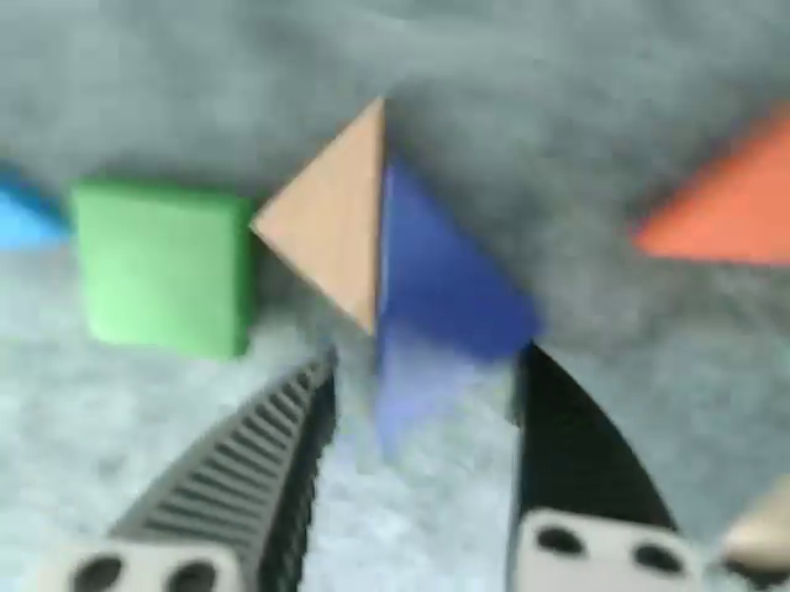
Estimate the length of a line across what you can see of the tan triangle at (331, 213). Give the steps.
Physical size ≈ 2.3 cm
Edges: (260, 210), (379, 216)
Size in the image = sqrt((379 - 260)^2 + (216 - 210)^2) = 119 px
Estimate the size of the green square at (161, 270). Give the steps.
Physical size ≈ 3.3 cm
Edges: (159, 344), (165, 180)
Size in the image = sqrt((165 - 159)^2 + (344 - 180)^2) = 164 px
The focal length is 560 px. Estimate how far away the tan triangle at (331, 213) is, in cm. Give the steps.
Depth = focal length * physical size / size in the image = 560 * 2.3 / 119 = 10.8 cm
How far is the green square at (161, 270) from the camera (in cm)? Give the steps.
Depth = focal length * physical size / size in the image = 560 * 3.3 / 164 = 11.3 cm
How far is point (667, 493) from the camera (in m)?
0.14
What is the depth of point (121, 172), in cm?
11.0
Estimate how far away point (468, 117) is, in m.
0.10
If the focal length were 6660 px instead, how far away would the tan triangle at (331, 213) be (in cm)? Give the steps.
Depth = focal length * physical size / size in the image = 6660 * 2.3 / 119 = 128.7 cm
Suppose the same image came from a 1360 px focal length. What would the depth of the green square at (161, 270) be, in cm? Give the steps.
Depth = focal length * physical size / size in the image = 1360 * 3.3 / 164 = 27.4 cm
